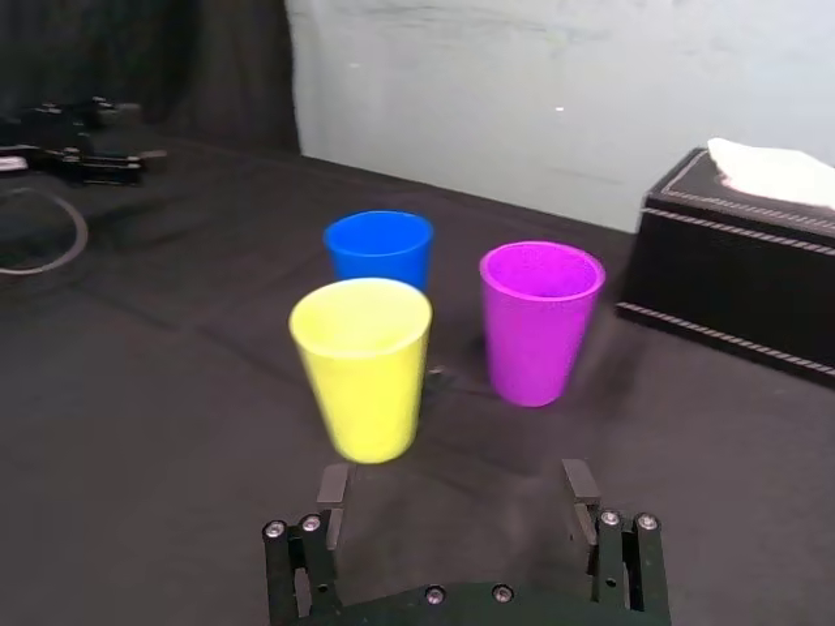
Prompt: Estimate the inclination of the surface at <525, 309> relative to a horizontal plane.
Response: approximately 84 deg

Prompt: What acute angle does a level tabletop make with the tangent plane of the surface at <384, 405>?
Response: approximately 81 deg

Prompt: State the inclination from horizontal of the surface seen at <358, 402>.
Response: approximately 81 deg

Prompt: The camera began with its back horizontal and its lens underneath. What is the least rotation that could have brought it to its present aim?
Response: approximately 56 deg

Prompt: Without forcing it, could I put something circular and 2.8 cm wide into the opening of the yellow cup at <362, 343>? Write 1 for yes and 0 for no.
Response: 1

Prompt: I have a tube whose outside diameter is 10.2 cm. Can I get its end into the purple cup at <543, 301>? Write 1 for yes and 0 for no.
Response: 0

